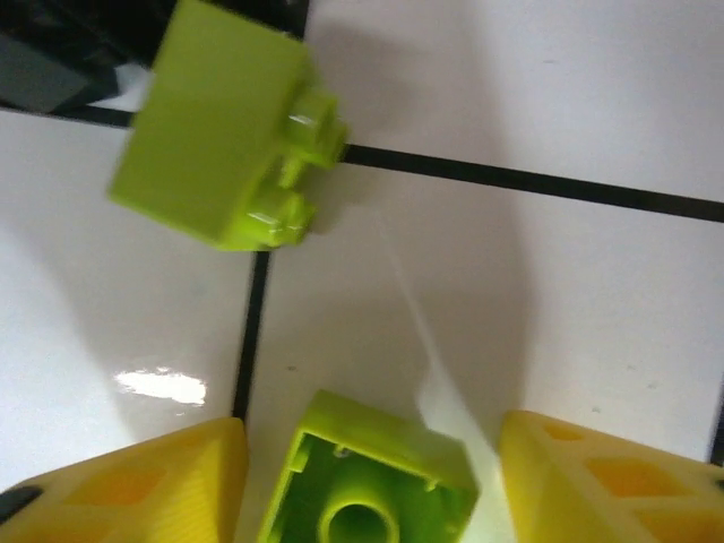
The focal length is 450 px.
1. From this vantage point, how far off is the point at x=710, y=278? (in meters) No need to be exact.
0.09
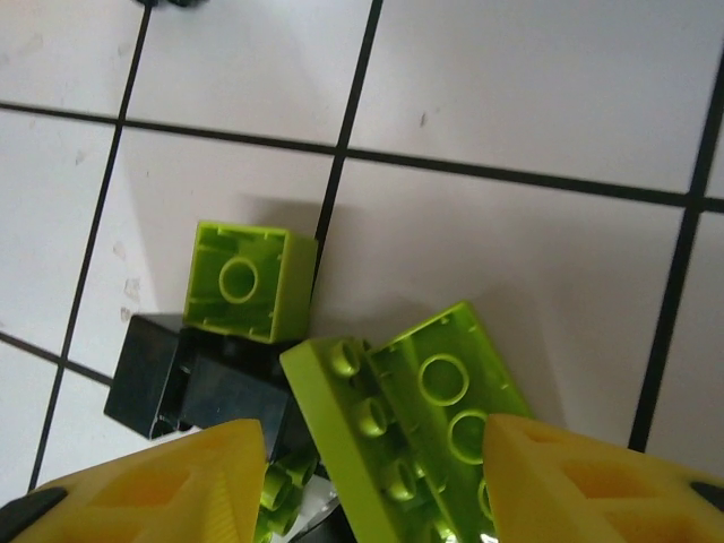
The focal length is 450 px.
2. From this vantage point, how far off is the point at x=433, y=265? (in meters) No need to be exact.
0.13
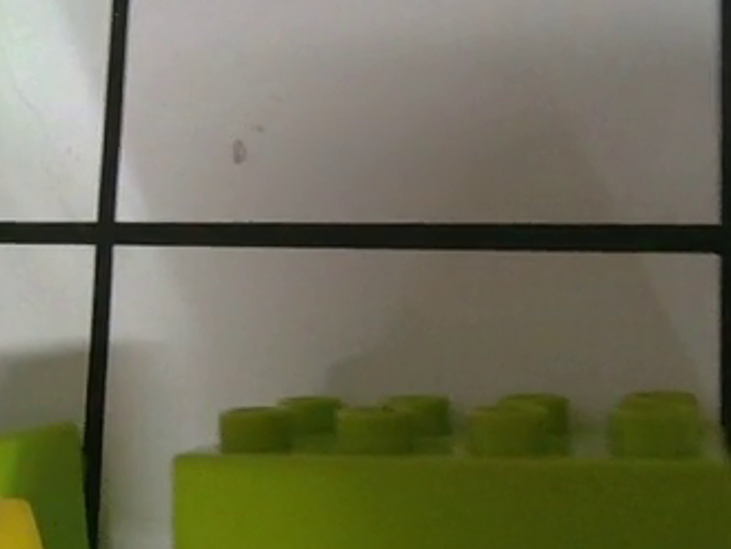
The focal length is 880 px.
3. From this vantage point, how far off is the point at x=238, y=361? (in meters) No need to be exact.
0.14
